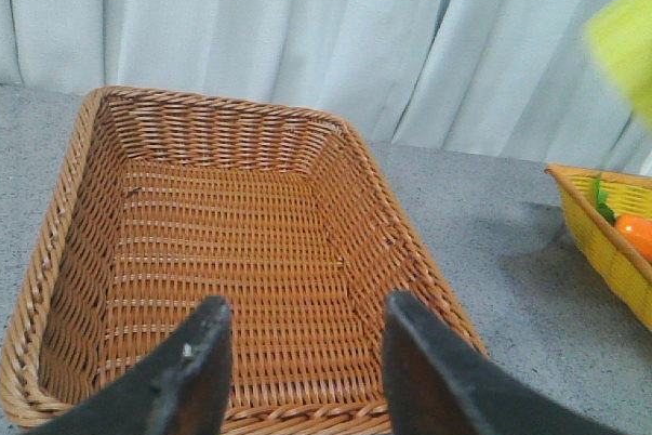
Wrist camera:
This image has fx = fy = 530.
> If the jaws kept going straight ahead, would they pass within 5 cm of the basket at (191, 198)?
no
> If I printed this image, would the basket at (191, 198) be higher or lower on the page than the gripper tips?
Higher.
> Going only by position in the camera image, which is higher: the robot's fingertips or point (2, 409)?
The robot's fingertips.
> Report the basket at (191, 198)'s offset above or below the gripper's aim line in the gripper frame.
8.0 cm down.
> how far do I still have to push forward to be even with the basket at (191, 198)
Approximately 32.4 cm.
